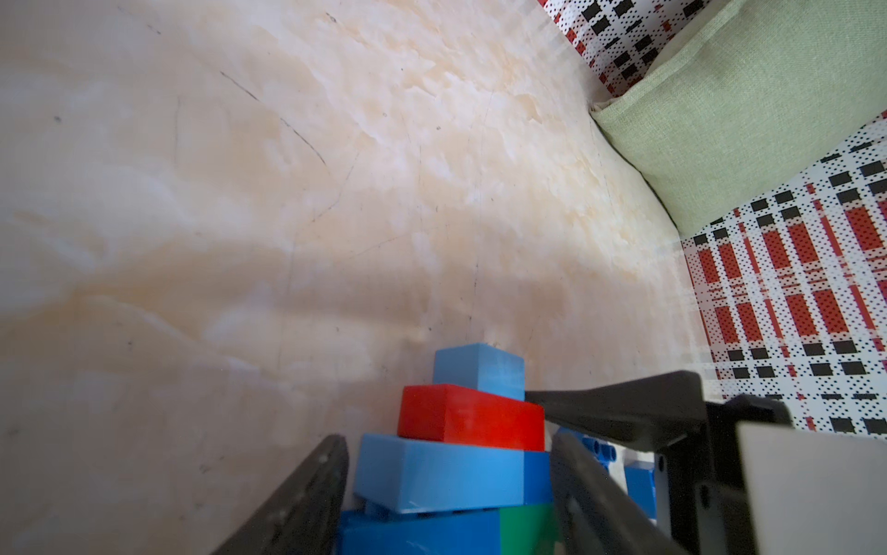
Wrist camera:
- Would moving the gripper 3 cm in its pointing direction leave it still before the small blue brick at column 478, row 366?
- Yes.
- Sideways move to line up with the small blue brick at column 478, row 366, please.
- 1.3 cm to the right.
